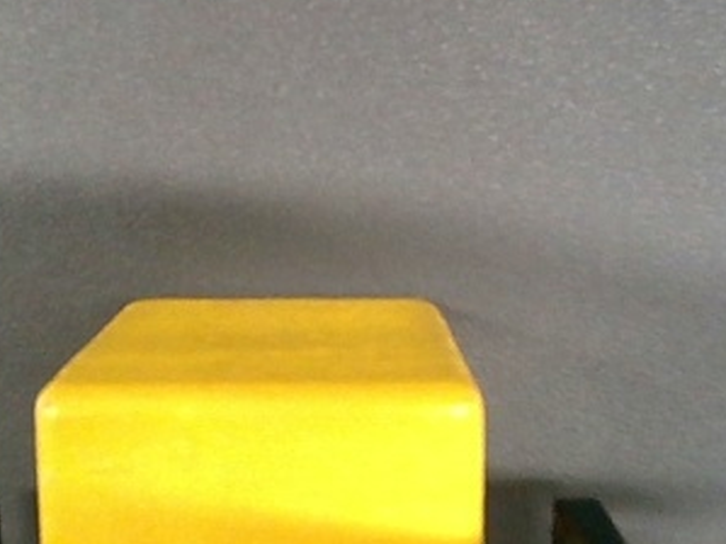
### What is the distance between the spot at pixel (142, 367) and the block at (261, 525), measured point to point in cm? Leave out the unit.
2.2

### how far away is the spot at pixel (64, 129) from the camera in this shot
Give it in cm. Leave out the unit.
14.5

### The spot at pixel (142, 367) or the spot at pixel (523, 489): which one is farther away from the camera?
spot at pixel (523, 489)

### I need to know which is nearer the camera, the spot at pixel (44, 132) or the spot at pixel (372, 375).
spot at pixel (372, 375)

